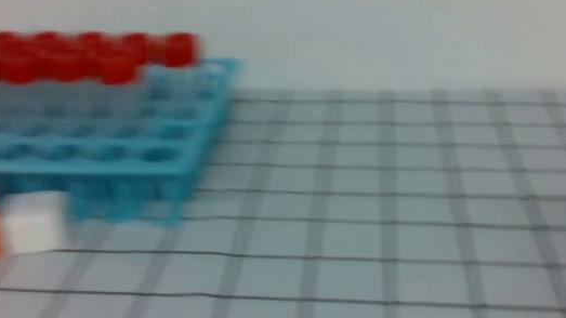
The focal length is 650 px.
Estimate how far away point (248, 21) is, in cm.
56.8
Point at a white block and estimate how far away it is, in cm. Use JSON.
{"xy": [30, 226], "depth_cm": 38.4}
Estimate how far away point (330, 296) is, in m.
0.359
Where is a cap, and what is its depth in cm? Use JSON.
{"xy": [182, 45], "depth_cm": 42.6}
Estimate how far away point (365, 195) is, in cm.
44.3
